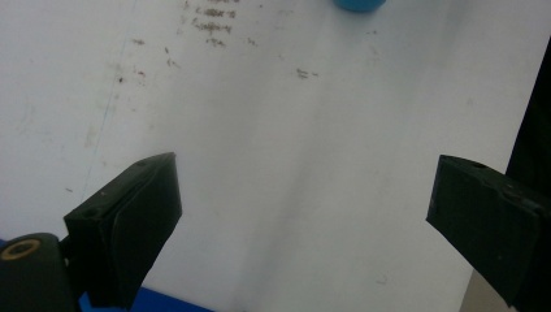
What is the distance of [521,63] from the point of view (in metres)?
0.202

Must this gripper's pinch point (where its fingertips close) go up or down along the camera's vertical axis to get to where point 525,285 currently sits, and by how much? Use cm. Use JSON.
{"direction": "down", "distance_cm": 2.1}

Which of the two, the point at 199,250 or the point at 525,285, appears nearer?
the point at 525,285

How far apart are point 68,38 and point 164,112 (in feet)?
0.312

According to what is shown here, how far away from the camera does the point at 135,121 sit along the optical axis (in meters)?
0.214

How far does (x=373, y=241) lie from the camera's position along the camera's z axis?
0.208 metres

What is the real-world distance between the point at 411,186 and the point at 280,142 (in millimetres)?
102

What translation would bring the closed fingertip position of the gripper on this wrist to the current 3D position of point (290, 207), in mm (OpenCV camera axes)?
(1, 31, 97)

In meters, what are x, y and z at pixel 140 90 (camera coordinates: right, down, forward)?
(-0.103, -0.050, 0.214)

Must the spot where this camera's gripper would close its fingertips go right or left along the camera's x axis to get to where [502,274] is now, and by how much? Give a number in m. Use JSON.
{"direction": "right", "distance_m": 0.045}

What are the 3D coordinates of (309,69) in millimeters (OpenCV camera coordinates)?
(25, -64, 208)

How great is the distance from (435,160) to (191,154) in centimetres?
18.1

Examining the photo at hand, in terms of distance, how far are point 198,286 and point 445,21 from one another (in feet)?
0.882

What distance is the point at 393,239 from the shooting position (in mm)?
208

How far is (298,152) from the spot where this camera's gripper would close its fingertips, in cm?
9.7

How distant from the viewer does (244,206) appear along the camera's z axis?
0.695ft

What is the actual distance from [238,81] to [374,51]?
4.05 inches

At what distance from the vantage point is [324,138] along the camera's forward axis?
20.9cm

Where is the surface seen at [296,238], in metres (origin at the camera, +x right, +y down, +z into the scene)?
(0.016, 0.061, 0.210)

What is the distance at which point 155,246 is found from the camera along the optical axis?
0.267ft

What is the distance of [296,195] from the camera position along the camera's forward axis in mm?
210

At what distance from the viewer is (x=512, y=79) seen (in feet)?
0.666

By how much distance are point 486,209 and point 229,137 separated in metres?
0.169

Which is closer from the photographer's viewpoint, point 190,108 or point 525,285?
point 525,285
